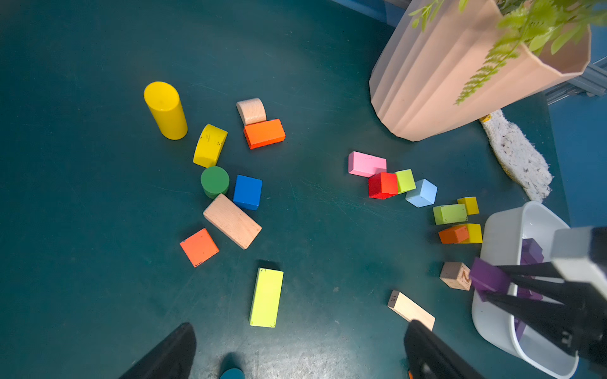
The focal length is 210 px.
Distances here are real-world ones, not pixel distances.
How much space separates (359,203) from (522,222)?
0.27m

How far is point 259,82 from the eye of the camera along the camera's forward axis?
0.996ft

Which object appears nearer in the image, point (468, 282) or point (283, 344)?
point (283, 344)

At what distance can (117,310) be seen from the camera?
21.5 centimetres

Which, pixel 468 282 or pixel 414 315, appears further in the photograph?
pixel 468 282

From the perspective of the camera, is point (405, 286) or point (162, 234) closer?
point (162, 234)

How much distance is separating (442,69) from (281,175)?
0.725 ft

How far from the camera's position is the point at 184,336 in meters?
0.09

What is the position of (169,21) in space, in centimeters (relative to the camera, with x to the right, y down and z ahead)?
(-16.9, -22.7, 27.8)

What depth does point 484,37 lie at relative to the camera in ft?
0.66

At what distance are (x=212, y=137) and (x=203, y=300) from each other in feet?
0.58

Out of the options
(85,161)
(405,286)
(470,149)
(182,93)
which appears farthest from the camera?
(470,149)

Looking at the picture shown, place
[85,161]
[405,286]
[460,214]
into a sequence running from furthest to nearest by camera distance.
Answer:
1. [460,214]
2. [405,286]
3. [85,161]

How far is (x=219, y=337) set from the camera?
0.24m

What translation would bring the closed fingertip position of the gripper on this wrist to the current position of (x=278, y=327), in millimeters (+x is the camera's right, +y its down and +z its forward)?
(-24, 87, 164)

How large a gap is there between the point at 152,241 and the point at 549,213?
60.5cm

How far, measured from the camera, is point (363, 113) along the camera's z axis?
1.162 ft

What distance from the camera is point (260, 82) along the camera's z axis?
30.4cm

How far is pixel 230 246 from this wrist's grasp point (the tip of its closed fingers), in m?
0.18

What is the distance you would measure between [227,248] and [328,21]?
38.4 centimetres

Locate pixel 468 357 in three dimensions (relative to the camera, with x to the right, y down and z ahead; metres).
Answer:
(0.274, 0.228, 0.342)

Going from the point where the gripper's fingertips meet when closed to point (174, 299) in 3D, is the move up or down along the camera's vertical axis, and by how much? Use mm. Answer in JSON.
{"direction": "down", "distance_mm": 45}

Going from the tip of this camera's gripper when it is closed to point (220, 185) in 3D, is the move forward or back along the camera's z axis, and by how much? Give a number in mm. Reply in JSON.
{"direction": "forward", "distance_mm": 141}

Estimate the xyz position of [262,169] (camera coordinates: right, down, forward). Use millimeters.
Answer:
(-50, -45, 284)

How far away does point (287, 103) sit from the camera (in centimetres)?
31.2

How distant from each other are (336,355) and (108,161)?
13.63 inches

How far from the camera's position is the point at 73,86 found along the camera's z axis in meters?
0.23
